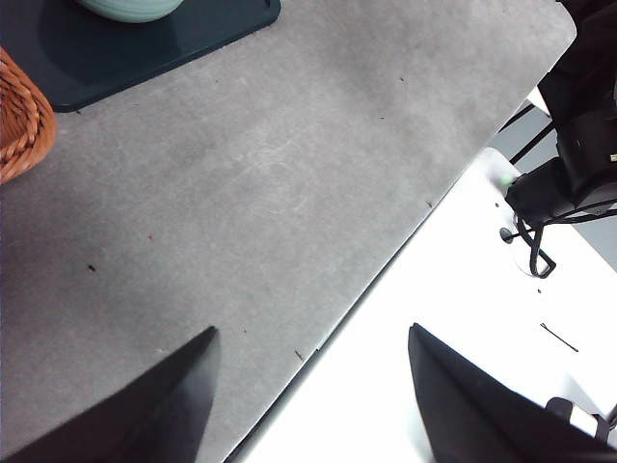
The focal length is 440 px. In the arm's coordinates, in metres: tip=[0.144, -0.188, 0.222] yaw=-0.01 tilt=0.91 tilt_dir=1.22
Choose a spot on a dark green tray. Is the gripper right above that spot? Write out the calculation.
Dark green tray: at (82, 57)
Going straight down, the gripper lands at: (196, 411)
Gap right in the image: about -0.120 m
Gap up in the image: about 0.247 m
Image right, in the arm's axes = (cos(yaw), sin(yaw)) = (cos(-0.01), sin(-0.01)) = (1.000, -0.010)
Image up, in the arm's axes = (-sin(yaw), cos(yaw)) = (0.010, 1.000)
Move = gap right * image right + gap up * image up = -0.120 * (1.000, -0.010) + 0.247 * (0.010, 1.000) = (-0.118, 0.248) m
New position = tip + move = (0.144, -0.188) + (-0.118, 0.248) = (0.026, 0.060) m
Length of the move = sqrt((-0.118)^2 + 0.248^2) = 0.275 m
Lined up (within 0.02 m)? 0.275 >= 0.02, so no
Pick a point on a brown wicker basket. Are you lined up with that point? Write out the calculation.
Brown wicker basket: at (26, 115)
Going straight down, the gripper lands at: (196, 411)
Gap right in the image: about -0.125 m
Gap up in the image: about 0.146 m
Image right, in the arm's axes = (cos(yaw), sin(yaw)) = (cos(-0.01), sin(-0.01)) = (1.000, -0.010)
Image up, in the arm's axes = (-sin(yaw), cos(yaw)) = (0.010, 1.000)
Move = gap right * image right + gap up * image up = -0.125 * (1.000, -0.010) + 0.146 * (0.010, 1.000) = (-0.124, 0.147) m
New position = tip + move = (0.144, -0.188) + (-0.124, 0.147) = (0.020, -0.041) m
Length of the move = sqrt((-0.124)^2 + 0.147^2) = 0.192 m
Lined up (within 0.02 m)? 0.192 >= 0.02, so no
